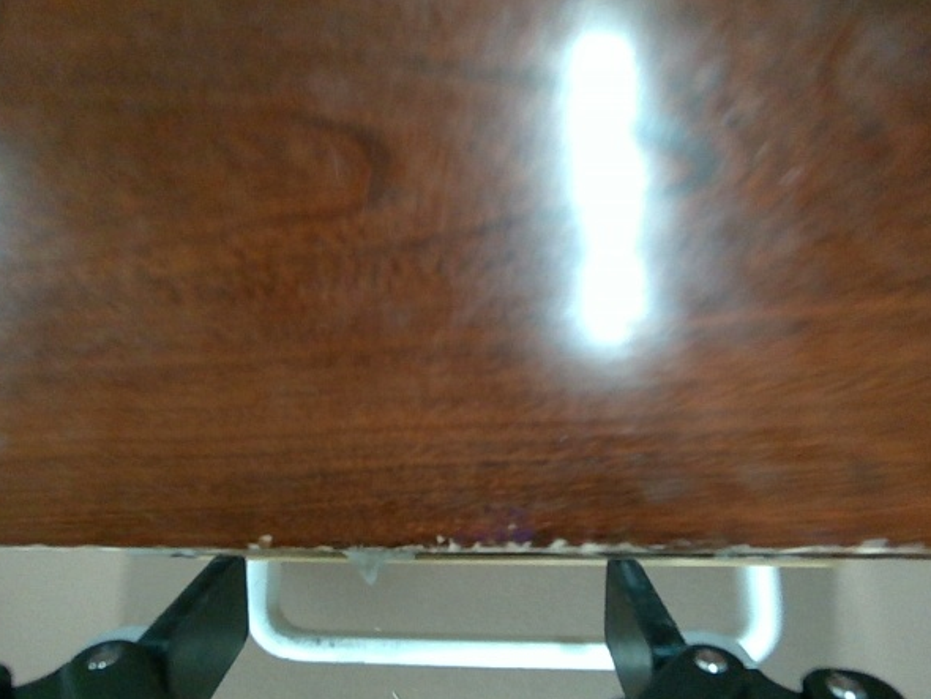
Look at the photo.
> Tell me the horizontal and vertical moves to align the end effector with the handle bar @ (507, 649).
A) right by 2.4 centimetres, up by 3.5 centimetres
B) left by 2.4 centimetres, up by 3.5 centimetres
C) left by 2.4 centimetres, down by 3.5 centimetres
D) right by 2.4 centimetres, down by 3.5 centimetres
D)
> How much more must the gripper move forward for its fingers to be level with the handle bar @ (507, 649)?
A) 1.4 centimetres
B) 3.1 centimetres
B)
